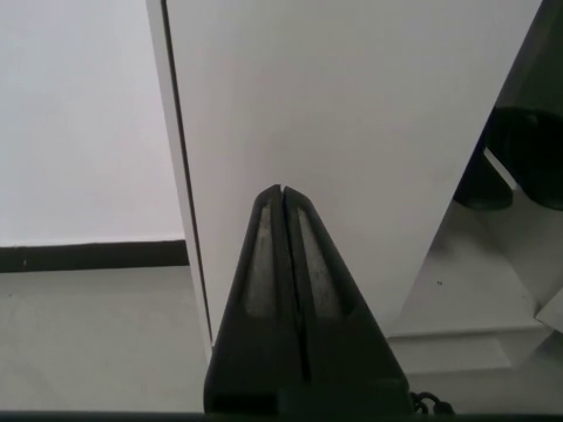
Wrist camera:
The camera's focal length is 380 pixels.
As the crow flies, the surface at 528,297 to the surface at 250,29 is 66.2 centimeters.
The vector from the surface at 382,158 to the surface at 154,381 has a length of 58.8 centimeters.
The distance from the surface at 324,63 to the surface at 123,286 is 70.7 centimeters.
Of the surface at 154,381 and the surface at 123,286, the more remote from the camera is the surface at 123,286.
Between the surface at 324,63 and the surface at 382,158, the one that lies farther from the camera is the surface at 382,158.
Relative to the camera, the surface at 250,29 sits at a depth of 27.8 centimeters.
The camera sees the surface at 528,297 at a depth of 68.5 centimeters.
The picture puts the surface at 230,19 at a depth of 27.1 centimeters.
